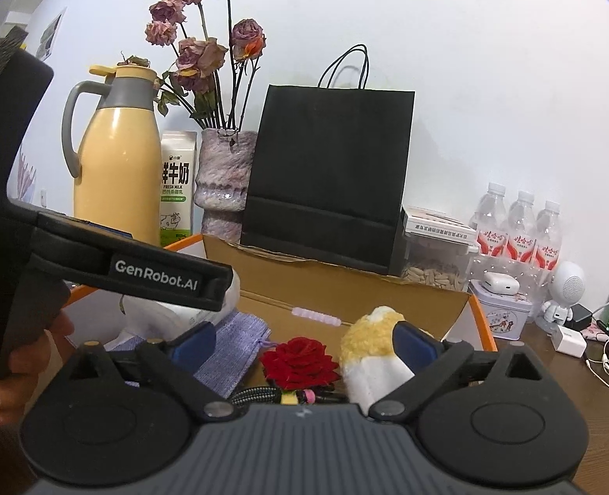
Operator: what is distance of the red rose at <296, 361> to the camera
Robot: approximately 202 mm
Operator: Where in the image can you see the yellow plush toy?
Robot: <371, 343>
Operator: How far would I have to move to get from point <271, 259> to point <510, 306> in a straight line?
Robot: approximately 347 mm
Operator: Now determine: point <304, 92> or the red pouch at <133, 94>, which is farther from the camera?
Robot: I can't see the red pouch here.
